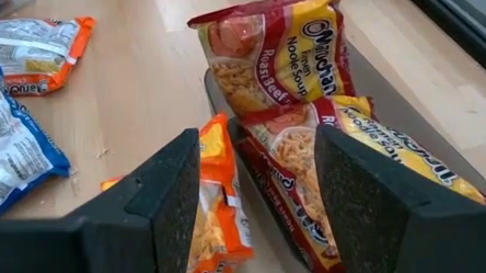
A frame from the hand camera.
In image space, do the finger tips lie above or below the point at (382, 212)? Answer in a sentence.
The finger tips appear above the point at (382, 212) in the image.
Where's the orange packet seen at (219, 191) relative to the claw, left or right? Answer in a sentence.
I'd say left.
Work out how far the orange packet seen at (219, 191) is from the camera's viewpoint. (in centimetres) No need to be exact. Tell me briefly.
Maybe 25 cm.
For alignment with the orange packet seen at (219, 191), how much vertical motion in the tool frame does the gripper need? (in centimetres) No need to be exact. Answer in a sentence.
It's 10 cm down.
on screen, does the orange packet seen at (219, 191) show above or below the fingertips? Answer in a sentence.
In the picture, the orange packet seen at (219, 191) is below the fingertips.
